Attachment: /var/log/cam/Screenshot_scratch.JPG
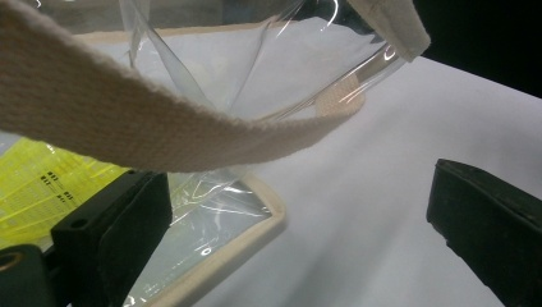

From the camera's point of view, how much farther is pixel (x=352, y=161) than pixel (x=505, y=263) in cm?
18.8 centimeters
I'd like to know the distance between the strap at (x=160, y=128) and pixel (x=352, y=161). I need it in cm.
22.2 centimeters
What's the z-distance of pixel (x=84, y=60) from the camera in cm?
3.9 centimeters
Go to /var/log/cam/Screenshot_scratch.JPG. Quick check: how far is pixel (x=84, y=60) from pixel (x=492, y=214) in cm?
8.9 centimeters
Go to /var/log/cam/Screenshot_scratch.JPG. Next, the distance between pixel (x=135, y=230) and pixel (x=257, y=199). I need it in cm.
12.7 centimeters
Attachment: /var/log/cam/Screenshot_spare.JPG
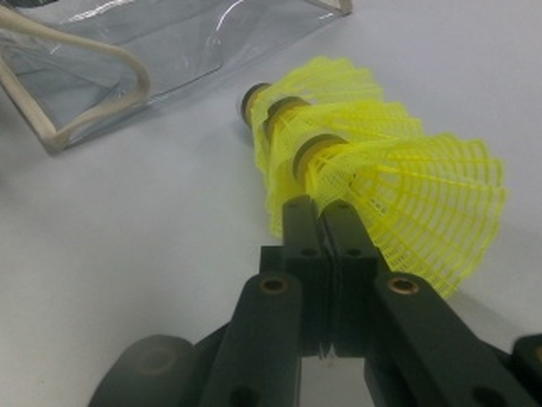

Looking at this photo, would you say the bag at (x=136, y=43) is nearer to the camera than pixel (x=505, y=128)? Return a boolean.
false
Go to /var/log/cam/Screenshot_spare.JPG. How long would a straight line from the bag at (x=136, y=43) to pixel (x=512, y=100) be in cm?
28.0 centimeters
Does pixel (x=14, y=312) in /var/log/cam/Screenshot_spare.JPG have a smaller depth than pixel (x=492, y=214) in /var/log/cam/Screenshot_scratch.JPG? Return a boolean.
false
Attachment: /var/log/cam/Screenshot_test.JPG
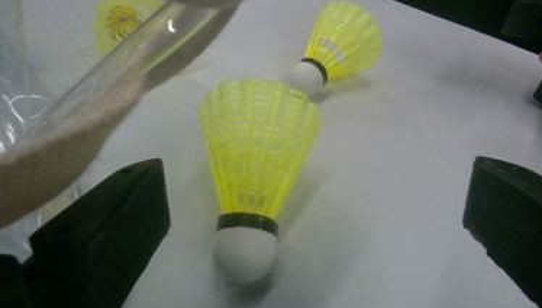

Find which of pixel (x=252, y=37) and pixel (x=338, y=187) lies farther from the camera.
pixel (x=252, y=37)
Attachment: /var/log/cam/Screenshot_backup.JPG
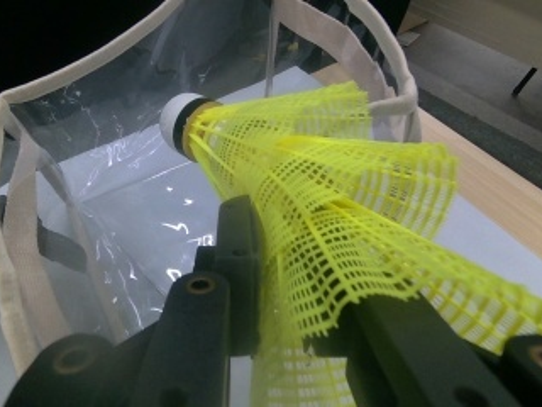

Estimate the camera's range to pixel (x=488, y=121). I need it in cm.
150.9 centimeters
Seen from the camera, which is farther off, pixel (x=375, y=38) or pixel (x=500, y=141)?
pixel (x=500, y=141)
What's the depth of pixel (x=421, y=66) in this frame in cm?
173.1 centimeters
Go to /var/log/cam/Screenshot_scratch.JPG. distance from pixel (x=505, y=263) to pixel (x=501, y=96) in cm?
51.7 centimeters
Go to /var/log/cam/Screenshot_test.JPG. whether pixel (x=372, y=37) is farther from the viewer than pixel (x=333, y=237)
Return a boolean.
true
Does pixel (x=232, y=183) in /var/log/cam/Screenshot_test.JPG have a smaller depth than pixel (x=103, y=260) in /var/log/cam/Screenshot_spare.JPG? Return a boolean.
true
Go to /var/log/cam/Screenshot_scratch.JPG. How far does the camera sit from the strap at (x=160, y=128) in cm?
5.0 centimeters
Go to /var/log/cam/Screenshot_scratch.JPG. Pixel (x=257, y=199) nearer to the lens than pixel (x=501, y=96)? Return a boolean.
true
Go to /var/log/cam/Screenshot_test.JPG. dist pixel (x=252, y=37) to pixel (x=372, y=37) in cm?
12.3 centimeters
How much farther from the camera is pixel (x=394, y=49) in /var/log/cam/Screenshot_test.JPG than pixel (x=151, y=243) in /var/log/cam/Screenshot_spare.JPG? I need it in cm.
17.4 centimeters
